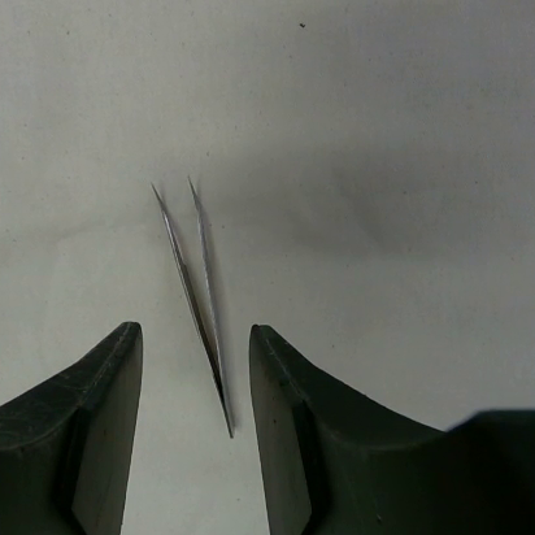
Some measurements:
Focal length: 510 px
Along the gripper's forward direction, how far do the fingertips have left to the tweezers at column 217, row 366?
1.0 inches
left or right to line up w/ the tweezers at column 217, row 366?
right
